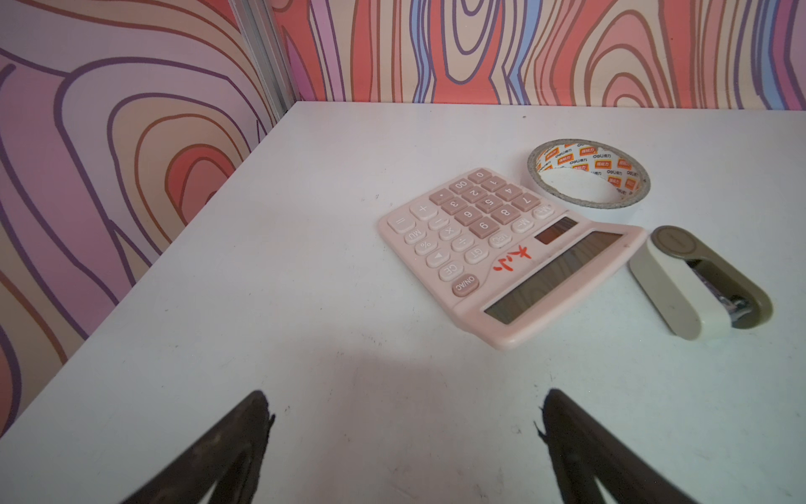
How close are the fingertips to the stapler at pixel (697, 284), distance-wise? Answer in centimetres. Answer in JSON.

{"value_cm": 18.9}

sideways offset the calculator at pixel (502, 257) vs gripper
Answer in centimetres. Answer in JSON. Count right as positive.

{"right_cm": 6.5}

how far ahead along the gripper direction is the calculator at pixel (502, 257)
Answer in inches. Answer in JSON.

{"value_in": 3.9}

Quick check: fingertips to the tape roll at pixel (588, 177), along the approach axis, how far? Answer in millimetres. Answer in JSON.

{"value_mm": 194}

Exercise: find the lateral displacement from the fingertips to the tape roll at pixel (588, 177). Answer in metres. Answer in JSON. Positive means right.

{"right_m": 0.171}

